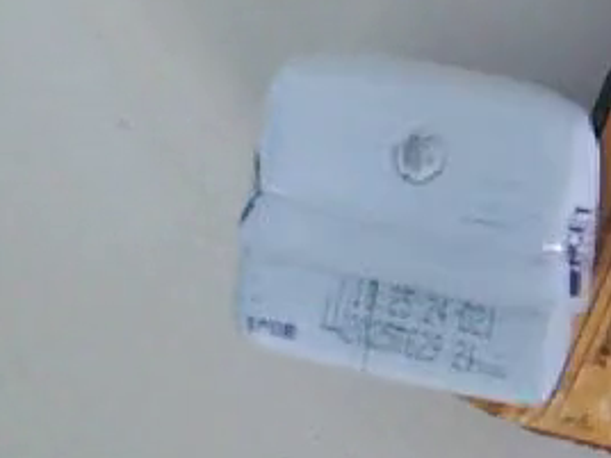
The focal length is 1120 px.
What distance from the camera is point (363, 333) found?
0.16m

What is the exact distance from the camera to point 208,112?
269 millimetres

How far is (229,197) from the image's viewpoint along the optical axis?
0.27 meters

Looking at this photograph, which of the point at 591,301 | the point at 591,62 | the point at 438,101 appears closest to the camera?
the point at 438,101

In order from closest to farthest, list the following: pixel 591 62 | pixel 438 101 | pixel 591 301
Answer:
pixel 438 101, pixel 591 301, pixel 591 62

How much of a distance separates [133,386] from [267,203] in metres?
0.12

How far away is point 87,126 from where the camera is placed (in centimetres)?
27.4

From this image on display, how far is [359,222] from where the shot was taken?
0.520 feet

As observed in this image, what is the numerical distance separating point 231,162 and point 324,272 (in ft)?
0.37

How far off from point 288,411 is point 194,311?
0.105 feet

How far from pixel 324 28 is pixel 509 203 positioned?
0.12 m

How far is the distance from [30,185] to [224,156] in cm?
4.8

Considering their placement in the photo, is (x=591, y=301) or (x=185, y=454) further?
(x=185, y=454)

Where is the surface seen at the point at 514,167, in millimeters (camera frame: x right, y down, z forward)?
(29, -8, 154)

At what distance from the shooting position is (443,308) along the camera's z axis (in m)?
0.16

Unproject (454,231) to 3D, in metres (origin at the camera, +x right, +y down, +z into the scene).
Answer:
(0.021, 0.000, 0.156)

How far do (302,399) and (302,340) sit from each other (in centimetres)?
10.8

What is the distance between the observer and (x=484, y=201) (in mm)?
155

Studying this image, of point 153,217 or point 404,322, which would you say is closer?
point 404,322

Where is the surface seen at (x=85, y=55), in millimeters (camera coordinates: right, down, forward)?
(-54, -42, 273)

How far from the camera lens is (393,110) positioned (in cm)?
15.7

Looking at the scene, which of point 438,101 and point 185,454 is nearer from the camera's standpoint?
point 438,101

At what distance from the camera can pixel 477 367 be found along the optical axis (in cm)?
15.8
